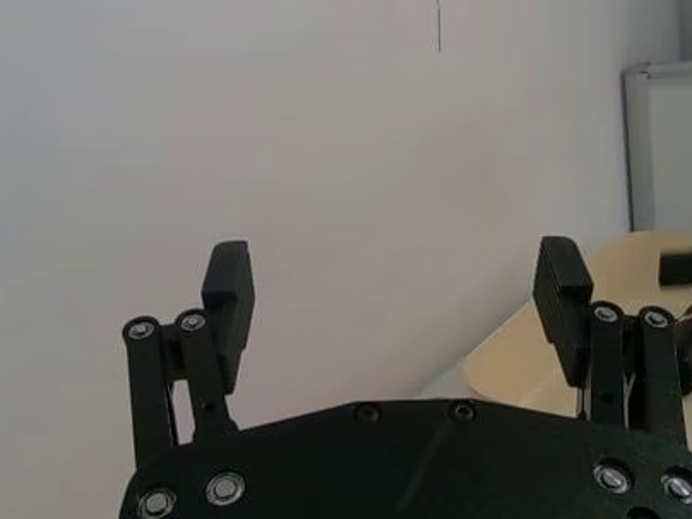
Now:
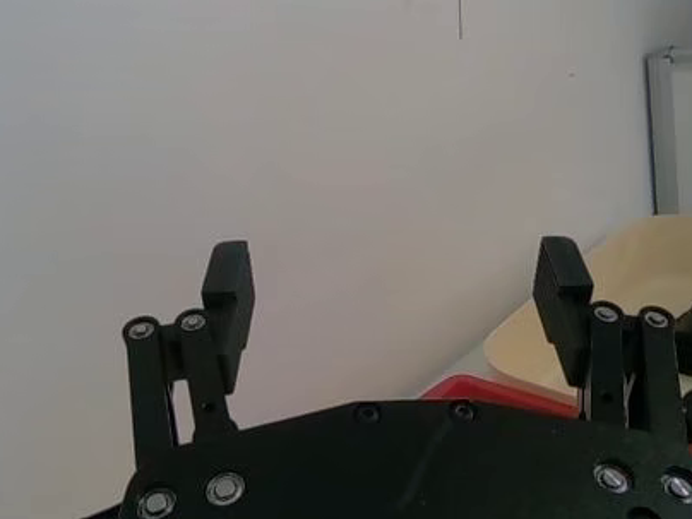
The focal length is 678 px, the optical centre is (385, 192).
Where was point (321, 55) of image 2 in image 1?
[297, 67]
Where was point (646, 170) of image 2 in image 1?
[623, 186]
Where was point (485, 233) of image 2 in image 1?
[464, 250]
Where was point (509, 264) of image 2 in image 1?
[488, 281]
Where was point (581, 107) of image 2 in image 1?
[559, 122]
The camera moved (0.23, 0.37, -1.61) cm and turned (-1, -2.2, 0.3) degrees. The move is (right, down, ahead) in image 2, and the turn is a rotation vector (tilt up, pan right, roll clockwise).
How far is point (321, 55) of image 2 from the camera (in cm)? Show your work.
Same point in image 1: (297, 67)
Lens distortion: small
Without the rotation = (297, 67) rotated by (1, 2.2, -0.3) degrees = (322, 56)
Disparity in x = 322 − 321 = 1 px, too small to triangulate
Depth by eye ≈ 52.0 cm
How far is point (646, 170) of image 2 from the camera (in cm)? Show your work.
Same point in image 1: (623, 186)
Lens distortion: small
Without the rotation = (623, 186) rotated by (1, 2.2, -0.3) degrees = (653, 173)
Disparity in x = 653 − 646 = 7 px, too small to triangulate
Depth by eye ≈ 104.8 cm
